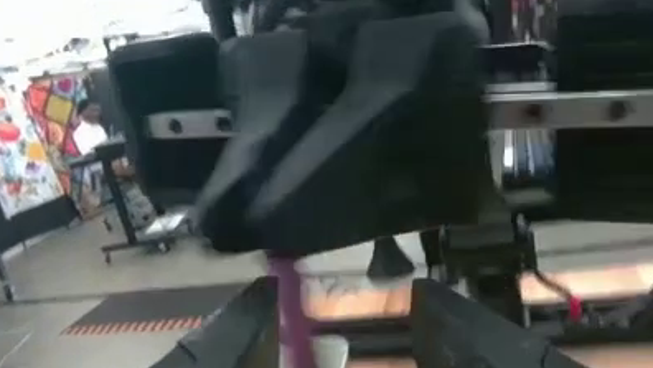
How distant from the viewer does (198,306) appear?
305.1cm

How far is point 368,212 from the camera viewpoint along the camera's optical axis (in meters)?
0.13

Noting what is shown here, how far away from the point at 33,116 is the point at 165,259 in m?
2.43

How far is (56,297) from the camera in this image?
12.193 feet

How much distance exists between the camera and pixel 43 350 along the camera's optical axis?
2.93 meters

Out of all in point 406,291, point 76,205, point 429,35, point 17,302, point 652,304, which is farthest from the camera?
point 76,205

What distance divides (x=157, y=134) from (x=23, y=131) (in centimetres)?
577.4

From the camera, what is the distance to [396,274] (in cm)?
279.5

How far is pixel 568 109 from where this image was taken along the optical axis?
147 mm

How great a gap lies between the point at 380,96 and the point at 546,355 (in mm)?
77

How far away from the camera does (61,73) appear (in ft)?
16.82

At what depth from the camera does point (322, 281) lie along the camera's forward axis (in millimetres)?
3025

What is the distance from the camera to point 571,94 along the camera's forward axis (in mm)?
149

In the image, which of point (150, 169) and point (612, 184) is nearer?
point (612, 184)

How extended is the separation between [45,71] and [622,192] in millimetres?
5798

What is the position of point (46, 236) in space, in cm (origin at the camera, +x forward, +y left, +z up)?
(545.0, 295.5, -55.6)

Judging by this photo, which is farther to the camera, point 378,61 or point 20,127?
point 20,127

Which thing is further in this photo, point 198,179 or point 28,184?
point 28,184

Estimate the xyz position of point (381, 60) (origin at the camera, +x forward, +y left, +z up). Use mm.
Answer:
(142, -14, 32)

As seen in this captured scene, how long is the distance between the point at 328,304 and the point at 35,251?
17.327 feet

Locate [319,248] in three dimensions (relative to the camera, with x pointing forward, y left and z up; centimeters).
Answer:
(11.3, 0.2, -1.4)

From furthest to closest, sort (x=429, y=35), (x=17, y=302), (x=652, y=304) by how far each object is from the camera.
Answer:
1. (x=17, y=302)
2. (x=652, y=304)
3. (x=429, y=35)

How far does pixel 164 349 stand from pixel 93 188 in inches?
137.03
